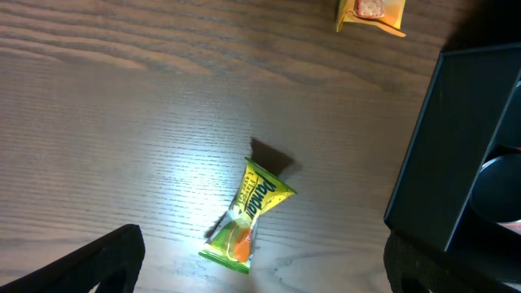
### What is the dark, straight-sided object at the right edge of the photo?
It looks like a dark open box or bin with something inside it.

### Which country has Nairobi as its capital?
Kenya

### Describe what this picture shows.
A gripper's two black fingers are above a brown wooden surface with small colorful packets on it and a dark open container at the right.

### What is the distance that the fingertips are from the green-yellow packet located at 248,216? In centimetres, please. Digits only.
15.5

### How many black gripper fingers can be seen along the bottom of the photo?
Two gripper fingers can be seen.

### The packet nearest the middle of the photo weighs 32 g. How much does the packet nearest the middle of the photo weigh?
It weighs 32 g.

